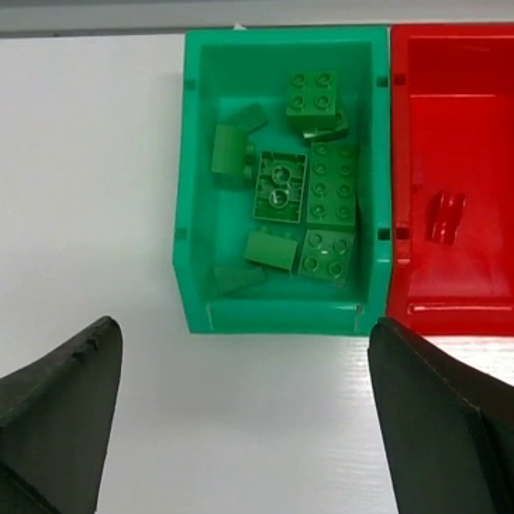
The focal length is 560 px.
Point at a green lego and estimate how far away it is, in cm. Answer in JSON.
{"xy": [280, 169], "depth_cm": 37.6}
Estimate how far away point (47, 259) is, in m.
0.40
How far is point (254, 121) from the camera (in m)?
0.39
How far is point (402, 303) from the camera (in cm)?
31.9
